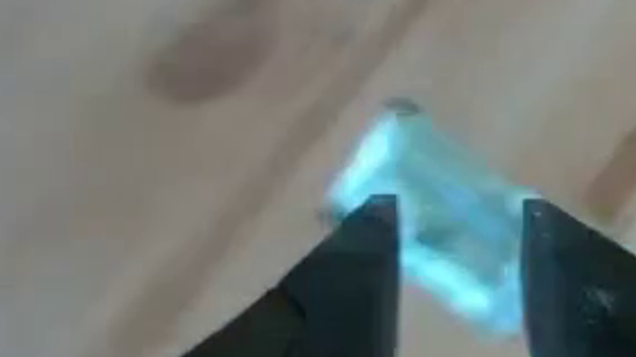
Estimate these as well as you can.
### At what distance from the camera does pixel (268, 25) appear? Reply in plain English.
In camera coordinates, pixel (268, 25) has a depth of 0.168 m.

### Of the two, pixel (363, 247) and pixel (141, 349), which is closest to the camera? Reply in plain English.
Of pixel (141, 349) and pixel (363, 247), the one nearer the lens is pixel (363, 247).

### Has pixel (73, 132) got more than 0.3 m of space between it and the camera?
no

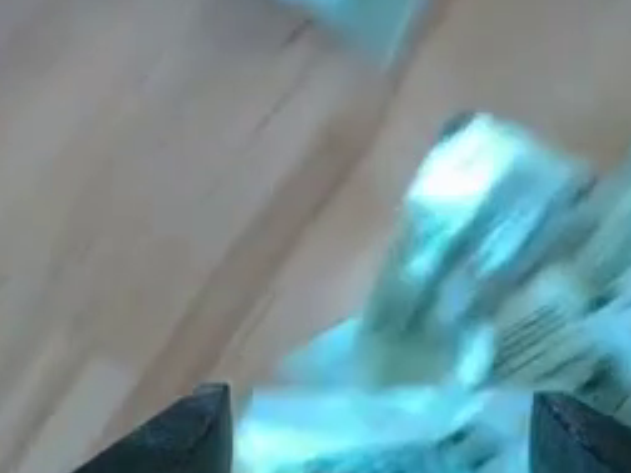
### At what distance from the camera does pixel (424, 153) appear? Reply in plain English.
In camera coordinates, pixel (424, 153) has a depth of 0.170 m.

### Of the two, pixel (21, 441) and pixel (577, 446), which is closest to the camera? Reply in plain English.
Of pixel (577, 446) and pixel (21, 441), the one nearer the lens is pixel (577, 446).

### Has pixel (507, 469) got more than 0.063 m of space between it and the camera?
yes

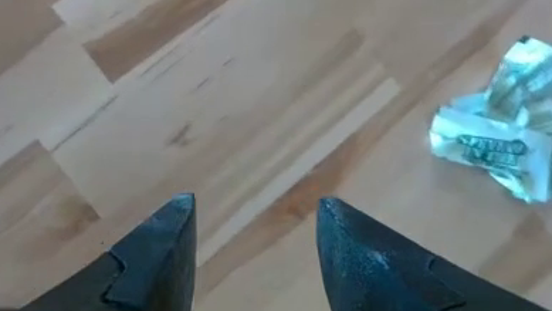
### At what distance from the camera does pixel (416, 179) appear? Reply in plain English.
In camera coordinates, pixel (416, 179) has a depth of 0.241 m.

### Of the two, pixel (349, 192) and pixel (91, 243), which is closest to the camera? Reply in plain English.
Of pixel (91, 243) and pixel (349, 192), the one nearer the lens is pixel (91, 243).

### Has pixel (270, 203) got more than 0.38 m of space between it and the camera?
no

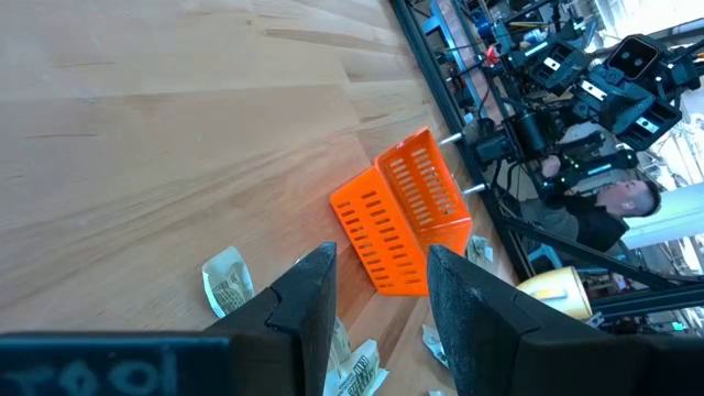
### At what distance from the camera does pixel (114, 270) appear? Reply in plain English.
In camera coordinates, pixel (114, 270) has a depth of 0.142 m.

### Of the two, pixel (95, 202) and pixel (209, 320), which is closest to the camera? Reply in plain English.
Of pixel (209, 320) and pixel (95, 202), the one nearer the lens is pixel (95, 202).

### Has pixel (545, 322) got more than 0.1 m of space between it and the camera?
no

